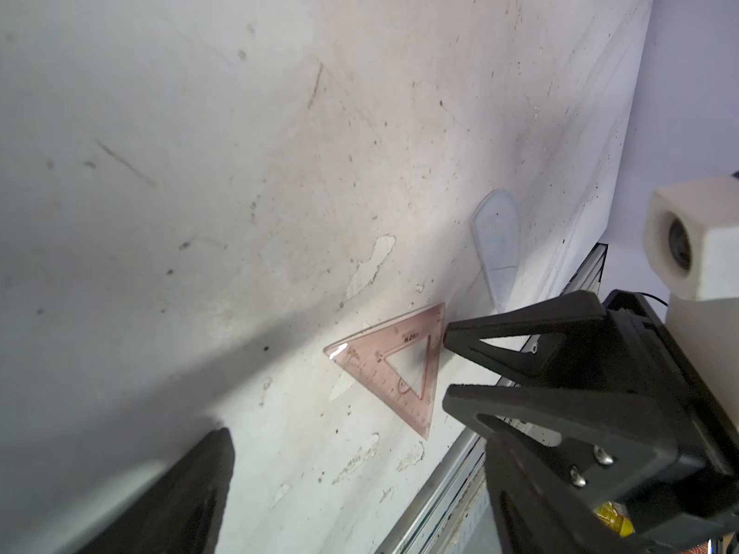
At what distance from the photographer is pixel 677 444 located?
115 mm

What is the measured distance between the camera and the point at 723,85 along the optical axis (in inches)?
17.48

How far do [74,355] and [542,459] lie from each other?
186 mm

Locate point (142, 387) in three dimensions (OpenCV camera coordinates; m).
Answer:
(-0.057, 0.026, 0.078)

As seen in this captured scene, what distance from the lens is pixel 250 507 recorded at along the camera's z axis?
111 millimetres

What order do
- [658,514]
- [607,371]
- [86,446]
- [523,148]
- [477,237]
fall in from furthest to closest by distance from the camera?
[523,148], [477,237], [607,371], [658,514], [86,446]

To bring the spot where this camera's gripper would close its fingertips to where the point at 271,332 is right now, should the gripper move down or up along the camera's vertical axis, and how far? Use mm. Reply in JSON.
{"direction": "up", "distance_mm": 32}

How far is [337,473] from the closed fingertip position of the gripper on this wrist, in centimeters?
6.2

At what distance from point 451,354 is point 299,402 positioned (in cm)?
11.8

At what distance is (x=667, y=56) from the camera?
0.469 meters

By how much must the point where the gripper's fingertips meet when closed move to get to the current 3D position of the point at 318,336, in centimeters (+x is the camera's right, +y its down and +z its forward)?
(-1.7, -2.8, 2.2)

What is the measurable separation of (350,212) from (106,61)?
0.240 ft

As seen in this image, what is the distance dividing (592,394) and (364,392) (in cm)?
9.7

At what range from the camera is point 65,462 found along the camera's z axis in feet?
0.228

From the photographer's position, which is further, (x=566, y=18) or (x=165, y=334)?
(x=566, y=18)

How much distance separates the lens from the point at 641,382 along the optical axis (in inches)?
5.29

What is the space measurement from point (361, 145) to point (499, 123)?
0.379 ft

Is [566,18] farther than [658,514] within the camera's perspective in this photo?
Yes

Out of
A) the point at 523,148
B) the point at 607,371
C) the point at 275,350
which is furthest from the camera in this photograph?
the point at 523,148

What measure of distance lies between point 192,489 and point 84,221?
62mm

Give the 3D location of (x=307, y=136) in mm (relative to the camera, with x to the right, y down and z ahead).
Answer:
(-19, -41, 95)

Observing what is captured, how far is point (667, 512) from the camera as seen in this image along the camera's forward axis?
4.83 inches

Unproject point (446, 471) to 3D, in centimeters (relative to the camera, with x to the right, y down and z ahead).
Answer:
(6.1, 14.4, 24.9)

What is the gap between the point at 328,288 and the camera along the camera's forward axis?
0.115m

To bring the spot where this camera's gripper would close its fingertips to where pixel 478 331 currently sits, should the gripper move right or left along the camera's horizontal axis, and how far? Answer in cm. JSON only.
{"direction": "right", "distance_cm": 6.3}

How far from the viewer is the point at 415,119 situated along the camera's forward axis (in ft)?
0.425

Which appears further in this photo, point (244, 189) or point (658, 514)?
point (658, 514)
